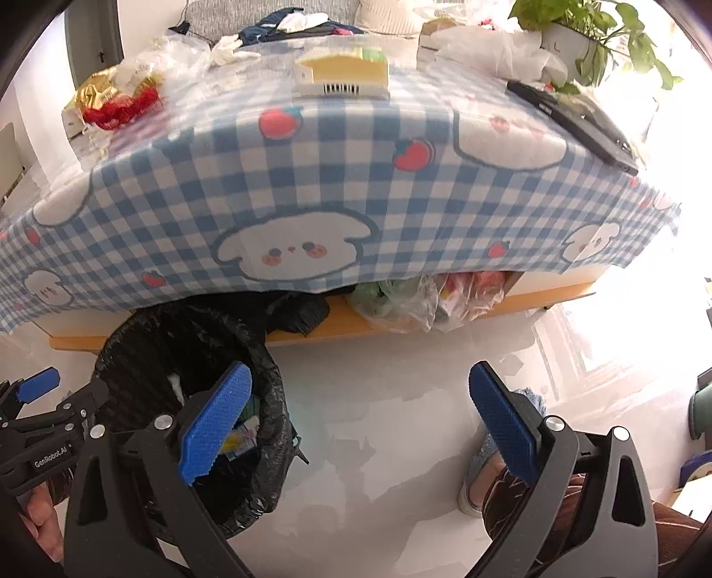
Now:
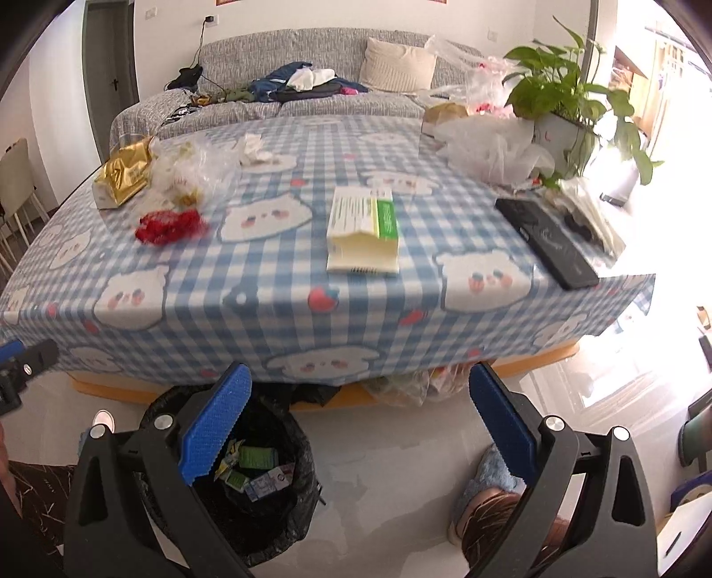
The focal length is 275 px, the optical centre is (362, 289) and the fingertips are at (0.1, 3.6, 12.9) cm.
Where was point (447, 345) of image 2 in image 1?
[464, 228]
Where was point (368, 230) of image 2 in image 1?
[348, 54]
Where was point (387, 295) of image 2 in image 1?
[374, 113]
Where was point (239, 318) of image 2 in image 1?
[170, 165]
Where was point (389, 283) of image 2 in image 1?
[377, 103]
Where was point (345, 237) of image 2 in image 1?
[317, 61]
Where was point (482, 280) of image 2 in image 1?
[506, 122]
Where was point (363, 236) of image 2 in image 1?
[341, 59]
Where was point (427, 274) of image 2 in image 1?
[431, 103]
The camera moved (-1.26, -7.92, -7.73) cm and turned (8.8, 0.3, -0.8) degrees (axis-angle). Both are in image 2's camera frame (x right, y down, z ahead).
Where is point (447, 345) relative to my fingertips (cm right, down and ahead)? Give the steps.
Same point in image 1: (464, 228)
Lens distortion: too large to triangulate
Depth ≈ 29.3 cm
Right of the camera ≈ 9.5 cm
Down from the camera ≈ 6.3 cm
From the fingertips = (right, down, depth) - fingertips = (9.5, 6.3, 29.3) - (0.1, 3.6, 12.9) = (9.4, 2.7, 16.4) cm
Between the fingers? no
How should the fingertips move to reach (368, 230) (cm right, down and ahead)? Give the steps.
Same point in image 1: (348, 54)
Lens distortion: too large to triangulate
Depth ≈ 22.6 cm
Right of the camera ≈ 0.5 cm
Down from the camera ≈ -5.0 cm
From the fingertips = (right, down, depth) - fingertips = (0.5, -5.0, 22.6) - (0.1, 3.6, 12.9) = (0.4, -8.6, 9.7) cm
Between the fingers? no
